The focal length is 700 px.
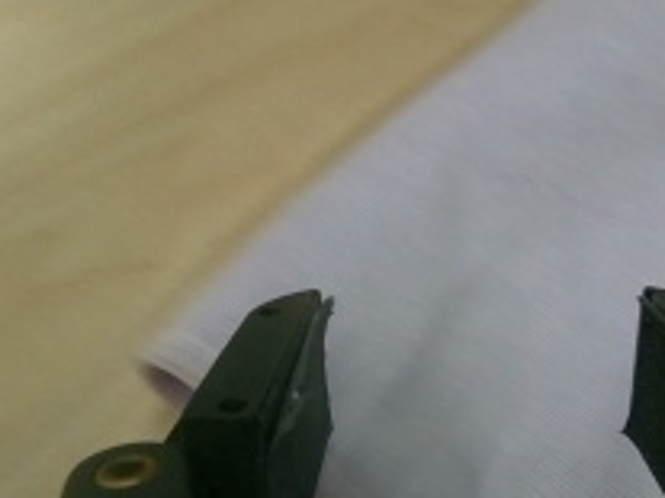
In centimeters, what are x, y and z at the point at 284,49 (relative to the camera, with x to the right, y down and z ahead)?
(-1.2, -5.4, 19.9)

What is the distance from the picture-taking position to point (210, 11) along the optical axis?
203 millimetres

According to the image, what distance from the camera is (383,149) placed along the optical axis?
0.18 meters

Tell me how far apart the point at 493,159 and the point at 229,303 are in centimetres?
8.1

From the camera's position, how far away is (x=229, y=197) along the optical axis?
170 mm

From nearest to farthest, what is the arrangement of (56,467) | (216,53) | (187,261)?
(56,467) < (187,261) < (216,53)

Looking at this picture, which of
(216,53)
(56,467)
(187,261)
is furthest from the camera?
(216,53)

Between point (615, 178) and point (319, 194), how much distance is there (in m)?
0.08

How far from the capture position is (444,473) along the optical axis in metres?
0.14

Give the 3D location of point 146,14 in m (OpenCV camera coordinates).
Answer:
(-0.049, -0.063, 0.199)

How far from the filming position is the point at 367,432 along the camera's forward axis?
5.43 inches

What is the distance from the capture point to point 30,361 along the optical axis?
14.3 cm

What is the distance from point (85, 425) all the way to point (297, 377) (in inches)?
2.78

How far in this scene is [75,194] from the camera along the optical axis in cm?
16.5

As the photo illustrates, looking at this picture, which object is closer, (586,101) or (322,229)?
(322,229)

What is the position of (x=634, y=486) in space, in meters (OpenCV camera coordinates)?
(0.063, 0.050, 0.136)

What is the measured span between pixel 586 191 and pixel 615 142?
22 mm

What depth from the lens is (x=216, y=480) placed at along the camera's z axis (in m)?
0.07

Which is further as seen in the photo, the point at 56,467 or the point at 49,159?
the point at 49,159

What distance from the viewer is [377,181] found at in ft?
0.58

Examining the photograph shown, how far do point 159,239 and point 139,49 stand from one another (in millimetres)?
59

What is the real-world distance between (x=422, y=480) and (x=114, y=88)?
12.1 centimetres

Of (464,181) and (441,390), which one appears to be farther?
(464,181)
